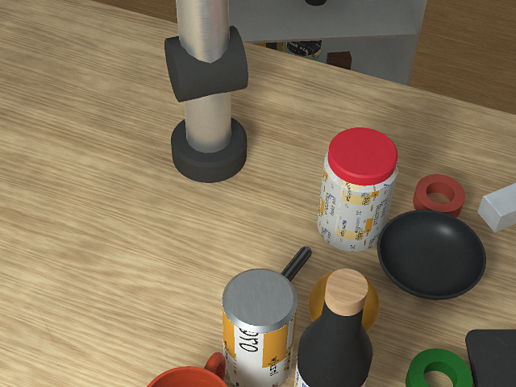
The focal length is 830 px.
what depth is the jar seen at 356,189 at
81.5 cm

camera to the bowl seen at 431,255 distance pls
89.3 cm

what is distance of the can seen at 259,328 to the camera
69.8 cm

Which is further into the scene, pixel 248,372 or pixel 211,147?
pixel 211,147

What's the straight distance from the can seen at 259,328 over to the bowl seen at 431,255?
27.5 cm

How far away from the viewer does pixel 223,279 sit?
87.3 cm

What's the distance to pixel 266,161 from the camera position?
98.1 cm

How much distance separates the camera from pixel 239,333?
70.9 cm

